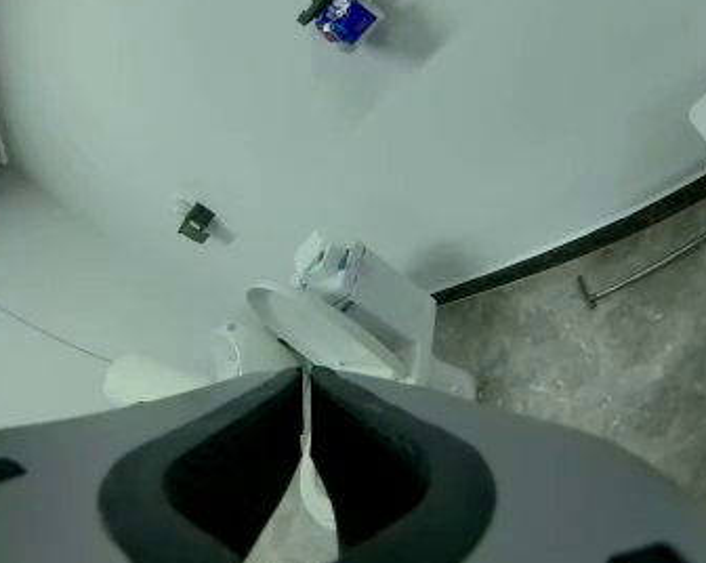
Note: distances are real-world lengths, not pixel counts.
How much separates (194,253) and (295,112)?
1.208 meters

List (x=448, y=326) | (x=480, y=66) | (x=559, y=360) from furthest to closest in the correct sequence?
(x=448, y=326) > (x=559, y=360) > (x=480, y=66)

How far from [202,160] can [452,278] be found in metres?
1.078

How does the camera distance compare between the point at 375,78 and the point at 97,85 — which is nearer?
the point at 375,78

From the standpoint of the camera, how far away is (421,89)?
67.0 centimetres

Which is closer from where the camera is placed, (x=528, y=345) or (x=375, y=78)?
(x=375, y=78)

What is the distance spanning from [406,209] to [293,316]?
49.5cm

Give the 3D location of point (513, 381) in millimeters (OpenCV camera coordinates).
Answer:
(518, 334, 1007)

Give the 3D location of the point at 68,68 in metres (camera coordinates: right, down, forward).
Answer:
(-1.114, -0.788, 0.760)

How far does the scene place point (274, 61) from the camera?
0.673 meters

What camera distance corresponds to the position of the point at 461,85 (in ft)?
2.101

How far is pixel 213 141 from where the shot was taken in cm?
95.0

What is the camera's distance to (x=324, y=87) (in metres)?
0.714

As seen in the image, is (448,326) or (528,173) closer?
(528,173)

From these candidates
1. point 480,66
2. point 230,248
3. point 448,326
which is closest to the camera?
point 480,66

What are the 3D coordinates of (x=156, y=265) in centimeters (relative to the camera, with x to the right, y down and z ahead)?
(-140.8, -6.7, 204.3)

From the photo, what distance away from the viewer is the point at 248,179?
107.2 cm

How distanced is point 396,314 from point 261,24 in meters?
0.814

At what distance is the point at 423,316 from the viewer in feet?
2.940

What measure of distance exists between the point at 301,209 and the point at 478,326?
80.4cm

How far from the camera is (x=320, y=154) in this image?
2.969 ft

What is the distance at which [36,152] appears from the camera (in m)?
1.295

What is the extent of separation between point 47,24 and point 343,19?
3.932 feet
